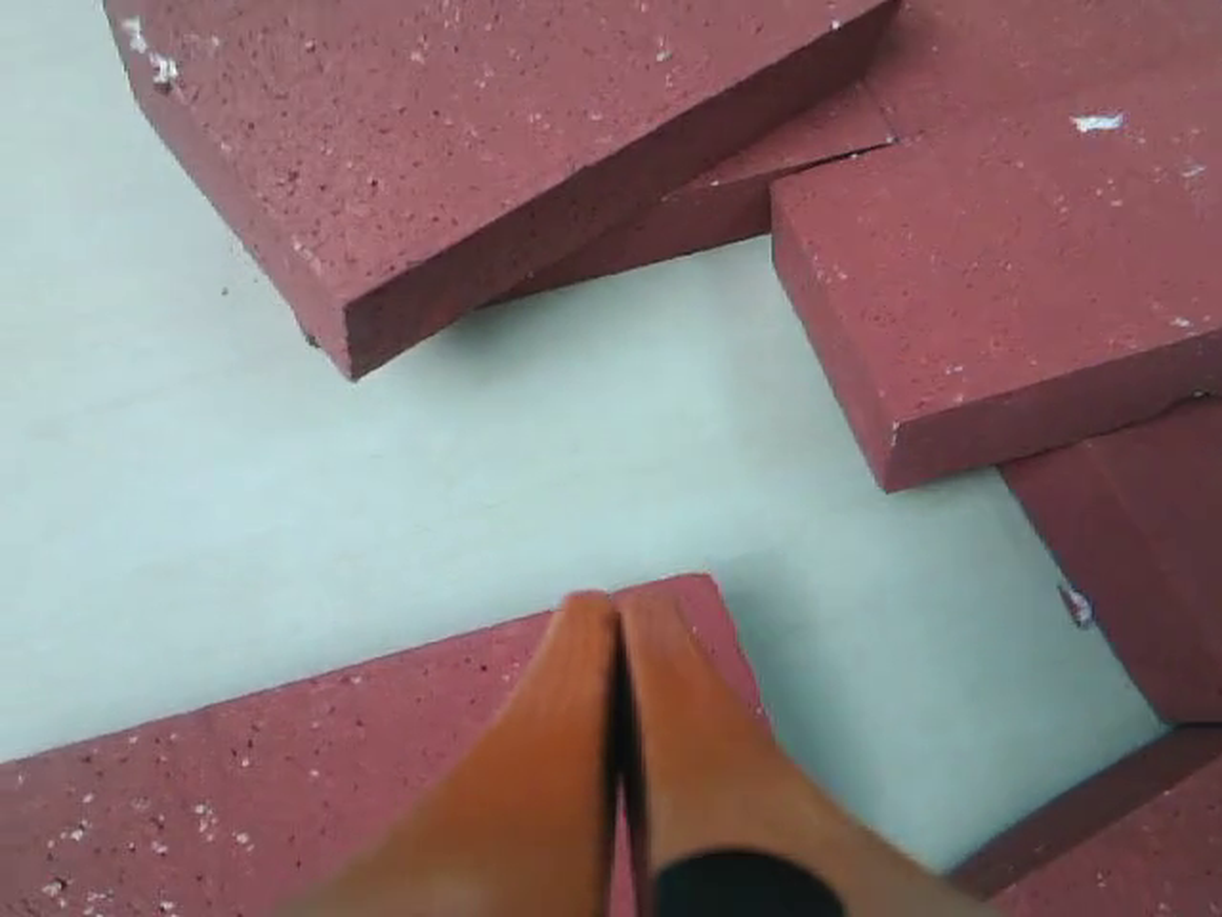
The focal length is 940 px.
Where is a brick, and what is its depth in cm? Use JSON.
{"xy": [1012, 300], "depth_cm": 31.0}
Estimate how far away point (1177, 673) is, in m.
0.332
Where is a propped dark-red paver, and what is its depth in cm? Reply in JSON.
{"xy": [214, 810], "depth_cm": 23.2}
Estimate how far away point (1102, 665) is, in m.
0.358
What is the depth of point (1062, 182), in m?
0.337
